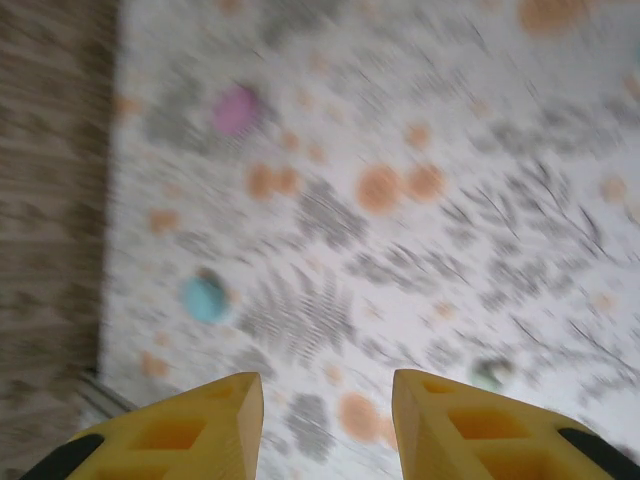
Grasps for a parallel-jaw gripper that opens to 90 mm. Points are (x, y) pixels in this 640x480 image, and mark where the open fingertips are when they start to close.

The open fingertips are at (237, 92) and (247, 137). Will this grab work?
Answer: Yes

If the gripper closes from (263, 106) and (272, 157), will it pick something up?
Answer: No

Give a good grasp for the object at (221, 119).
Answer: [[236, 85], [249, 143]]

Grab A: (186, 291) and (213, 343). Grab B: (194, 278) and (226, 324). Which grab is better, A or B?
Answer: B

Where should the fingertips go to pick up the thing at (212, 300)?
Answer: [[199, 269], [228, 322]]

